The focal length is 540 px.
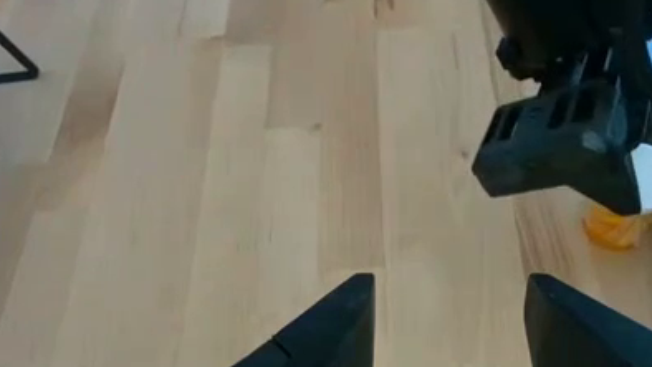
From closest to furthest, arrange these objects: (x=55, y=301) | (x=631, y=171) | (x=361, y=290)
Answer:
1. (x=361, y=290)
2. (x=631, y=171)
3. (x=55, y=301)

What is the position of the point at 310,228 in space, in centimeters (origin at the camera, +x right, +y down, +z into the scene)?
(-1.0, 3.4, 39.9)

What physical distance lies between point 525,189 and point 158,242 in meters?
0.305

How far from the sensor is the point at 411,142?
419mm

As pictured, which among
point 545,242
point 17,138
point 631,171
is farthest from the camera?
point 17,138

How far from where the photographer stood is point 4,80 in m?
0.556

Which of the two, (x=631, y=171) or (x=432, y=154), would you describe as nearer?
(x=631, y=171)

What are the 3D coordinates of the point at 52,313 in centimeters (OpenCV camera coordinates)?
(-19.6, 9.5, 41.1)

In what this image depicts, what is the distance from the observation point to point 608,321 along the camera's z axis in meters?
0.077

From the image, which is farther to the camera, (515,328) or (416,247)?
(416,247)

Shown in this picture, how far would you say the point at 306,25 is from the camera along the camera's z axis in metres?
0.511

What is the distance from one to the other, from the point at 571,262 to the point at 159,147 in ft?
1.113

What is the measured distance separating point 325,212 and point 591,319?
1.077ft

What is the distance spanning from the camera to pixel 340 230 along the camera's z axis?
1.287 ft

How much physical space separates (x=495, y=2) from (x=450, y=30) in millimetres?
259

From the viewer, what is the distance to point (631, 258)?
0.333 metres

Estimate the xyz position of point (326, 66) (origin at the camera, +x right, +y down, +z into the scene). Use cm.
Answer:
(0.2, -10.2, 48.0)

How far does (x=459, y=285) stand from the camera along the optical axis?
0.351 m

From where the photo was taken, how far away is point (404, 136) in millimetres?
423

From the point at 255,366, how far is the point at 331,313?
0.020m

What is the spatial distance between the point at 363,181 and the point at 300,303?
4.09 inches

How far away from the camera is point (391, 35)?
0.483 m

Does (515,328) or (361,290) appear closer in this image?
(361,290)
